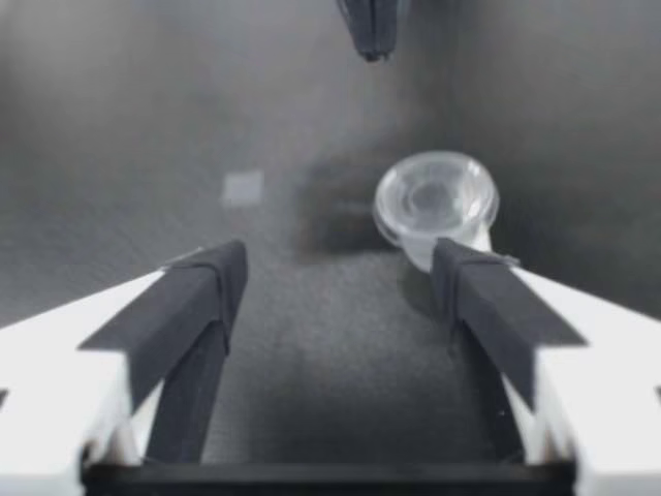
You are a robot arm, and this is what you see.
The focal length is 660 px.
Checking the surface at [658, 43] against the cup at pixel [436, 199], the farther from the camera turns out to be the surface at [658, 43].
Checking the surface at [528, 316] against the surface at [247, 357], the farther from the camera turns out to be the surface at [247, 357].
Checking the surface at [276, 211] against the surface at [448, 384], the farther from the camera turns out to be the surface at [276, 211].
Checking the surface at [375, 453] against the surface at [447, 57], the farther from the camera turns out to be the surface at [447, 57].
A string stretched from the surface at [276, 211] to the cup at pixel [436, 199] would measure 0.089 meters.
